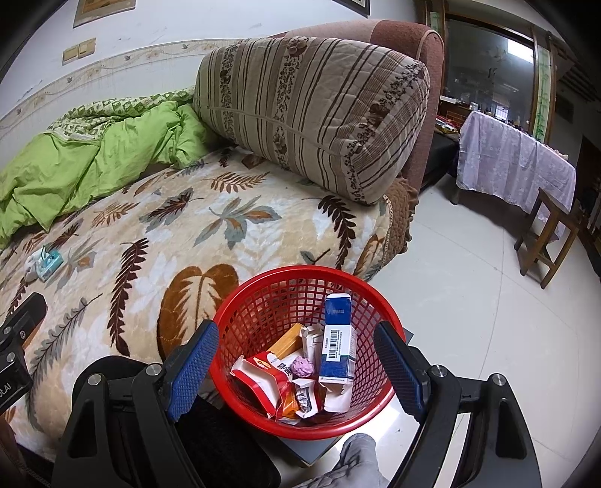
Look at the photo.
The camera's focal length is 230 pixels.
[request] Okay, how far behind point x=208, y=346 does point x=215, y=278 sit?
[reply] 8 in
[request] What is the true 3D distance from point x=215, y=278 to point x=260, y=323?
[reply] 4 in
[request] Depth of point x=260, y=323 from the viewer?
[reply] 12 in
[request] Who's farther from the camera here, point x=155, y=202 or point x=394, y=363?
[reply] point x=155, y=202
[request] In the actual world, point x=349, y=189 is how far from point x=394, y=363?
[reply] 15 in
